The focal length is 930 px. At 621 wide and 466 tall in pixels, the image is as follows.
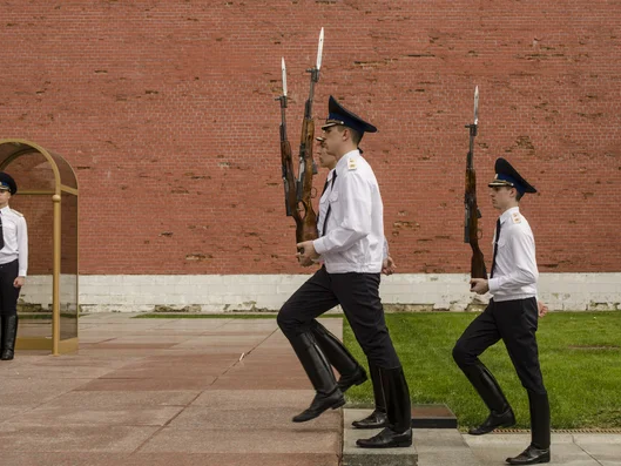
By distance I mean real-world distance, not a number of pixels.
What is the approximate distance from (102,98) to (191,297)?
4472mm

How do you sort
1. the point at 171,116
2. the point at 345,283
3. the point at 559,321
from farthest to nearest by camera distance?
1. the point at 171,116
2. the point at 559,321
3. the point at 345,283

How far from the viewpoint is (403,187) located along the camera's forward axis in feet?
61.9

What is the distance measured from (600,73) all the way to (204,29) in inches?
321

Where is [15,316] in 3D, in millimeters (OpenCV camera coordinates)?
(-3188, 902, 10101)

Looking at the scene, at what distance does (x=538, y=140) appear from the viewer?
1891 cm

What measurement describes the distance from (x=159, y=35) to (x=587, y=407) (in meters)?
14.3

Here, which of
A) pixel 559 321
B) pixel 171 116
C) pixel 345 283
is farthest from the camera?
pixel 171 116

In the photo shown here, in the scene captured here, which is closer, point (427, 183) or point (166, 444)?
point (166, 444)

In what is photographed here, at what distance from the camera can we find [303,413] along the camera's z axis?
554 centimetres

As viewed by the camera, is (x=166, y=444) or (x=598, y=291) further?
(x=598, y=291)

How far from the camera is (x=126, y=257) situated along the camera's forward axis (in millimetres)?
19068

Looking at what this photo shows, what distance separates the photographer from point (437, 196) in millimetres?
18898

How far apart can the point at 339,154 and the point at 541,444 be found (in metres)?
2.01

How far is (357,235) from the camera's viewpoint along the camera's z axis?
16.4ft

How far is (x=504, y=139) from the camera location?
1889 cm

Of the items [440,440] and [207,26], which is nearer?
[440,440]

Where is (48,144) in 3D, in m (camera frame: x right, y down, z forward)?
(-5.34, -1.80, 19.05)

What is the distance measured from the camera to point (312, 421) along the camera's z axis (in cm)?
583

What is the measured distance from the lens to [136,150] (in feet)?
62.5

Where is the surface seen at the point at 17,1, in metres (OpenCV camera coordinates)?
(-6.03, -4.75, 19.17)

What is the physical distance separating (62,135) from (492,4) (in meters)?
9.19

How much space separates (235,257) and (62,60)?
5370 mm
